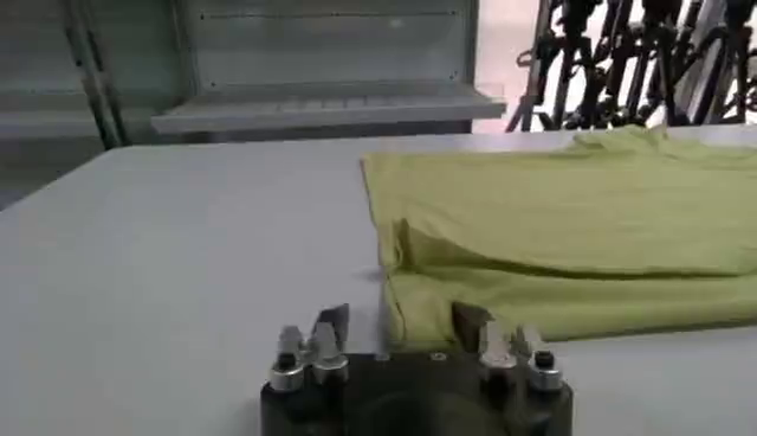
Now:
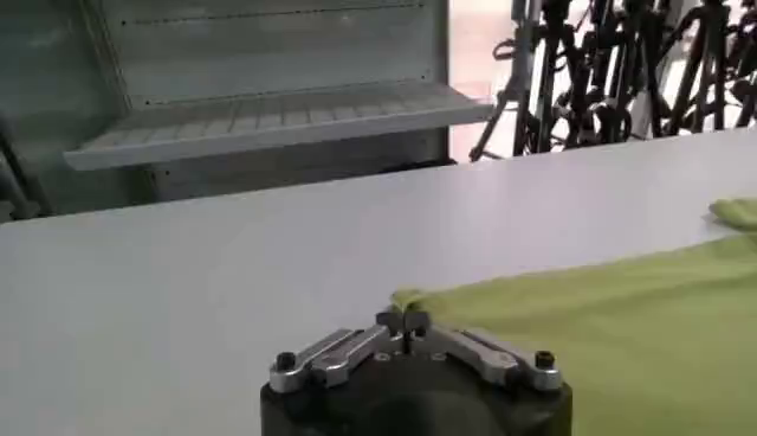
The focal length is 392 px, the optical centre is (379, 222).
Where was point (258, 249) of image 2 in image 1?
[294, 169]
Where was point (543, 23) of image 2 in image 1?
[562, 34]
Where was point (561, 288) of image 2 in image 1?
[481, 199]
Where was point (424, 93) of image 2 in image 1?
[450, 90]
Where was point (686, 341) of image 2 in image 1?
[541, 224]
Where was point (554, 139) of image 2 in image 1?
hidden
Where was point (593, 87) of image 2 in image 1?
[606, 96]
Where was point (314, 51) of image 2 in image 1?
[356, 49]
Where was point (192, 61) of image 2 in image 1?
[253, 51]
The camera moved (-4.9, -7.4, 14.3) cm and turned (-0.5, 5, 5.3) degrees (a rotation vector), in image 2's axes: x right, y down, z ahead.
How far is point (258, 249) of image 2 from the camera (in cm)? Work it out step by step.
Match in image 1: (294, 169)
Lens distortion: small
With the camera's turn undone = (294, 169) rotated by (0.5, -5, -5.3) degrees = (252, 174)
Shift in y = 174 - 249 = -75 px
Pixels from centre = 174 - 222 = -48 px
Depth = (focal length * move down - pixels from centre * move ahead) / shift = (392 * (-7.4) - (-48) * 14.3) / (-75) = (-2900.8 - (-686.4)) / (-75) = -2214.4 / (-75) = 29.5 cm
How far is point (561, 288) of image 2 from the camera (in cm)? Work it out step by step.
Match in image 1: (481, 199)
Lens distortion: small
With the camera's turn undone = (481, 199) rotated by (0.5, -5, -5.3) degrees = (443, 188)
Shift in x = 443 - 561 = -118 px
Pixels from centre = 443 - 379 = 64 px
Depth = (focal length * move right - pixels from centre * move ahead) / shift = (392 * (-4.9) - 64 * 14.3) / (-118) = (-1920.8 - 915.2) / (-118) = -2836 / (-118) = 24.0 cm
